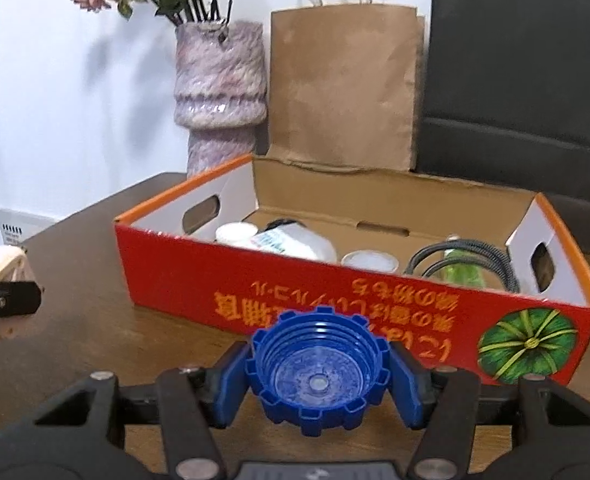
What's the z-distance of point [390, 371] from the camera in metres? About 0.123 meters
If I drew a straight line from point [390, 371] to point [56, 478], how long would it be in metres? About 0.102 meters
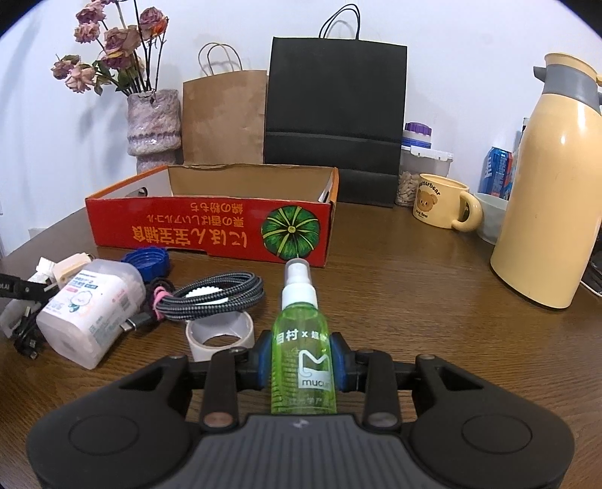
What's the z-distance of point [143, 273] from the camera in metres? About 0.239 meters
If I drew a straight line from point [280, 187] to point [454, 354], how long would it be in metres? About 0.392 meters
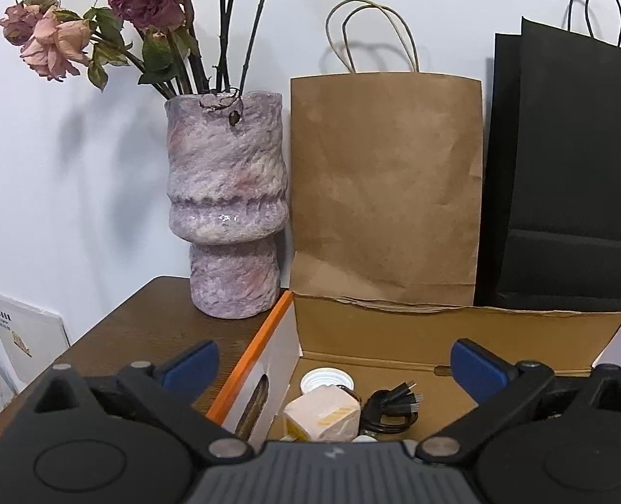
What's the z-distance of point [392, 8] from the camera in metres? About 0.342 meters
If I drew a straight line from point [392, 8] to point [324, 112], how long would it be in metres? About 0.156 meters
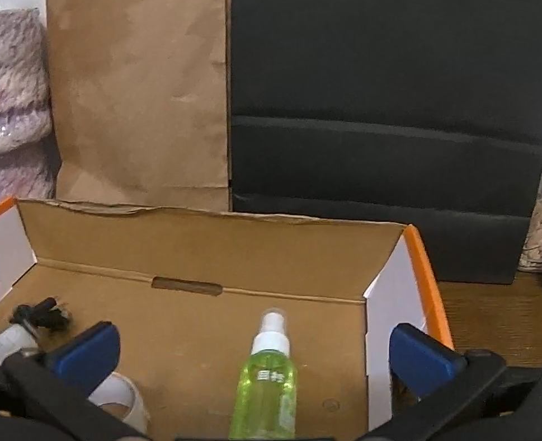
What's the z-distance of point [101, 4] from the camera in metres? About 0.336 meters
If I drew a straight line from point [278, 43] to point [236, 287], how long would it be in metres? About 0.186 meters
